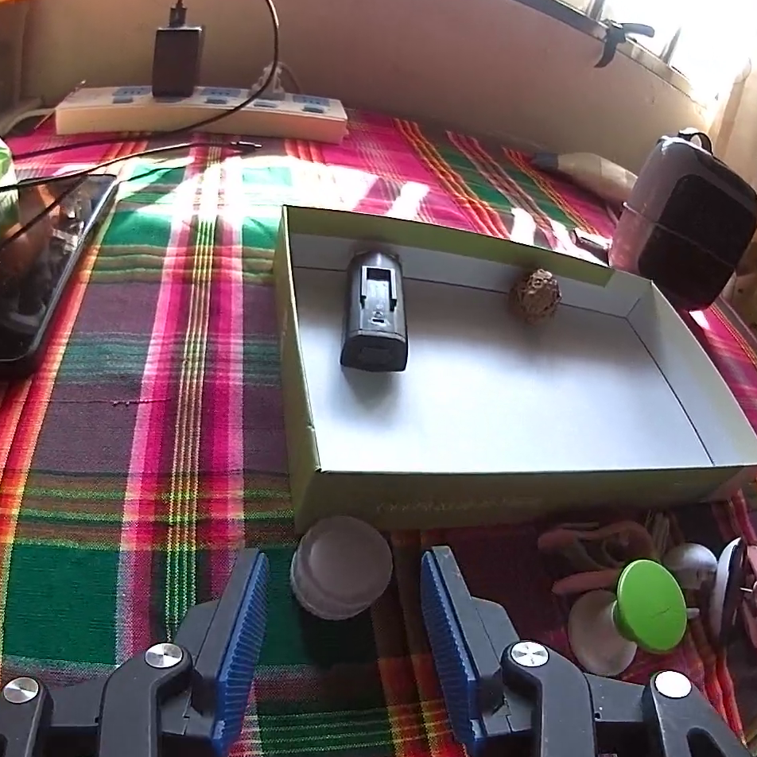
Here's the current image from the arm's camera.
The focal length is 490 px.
Were the wrist camera rolled upside down about its lens axis, would the phone show up to the right or left of the walnut?
1. right
2. left
1
Trimming one side off the image so that the phone stays in, which side goes, the right or left?
1. right
2. left
1
Gust hitting the walnut on its outward-facing side: would it move right or left in the photo?
1. right
2. left
2
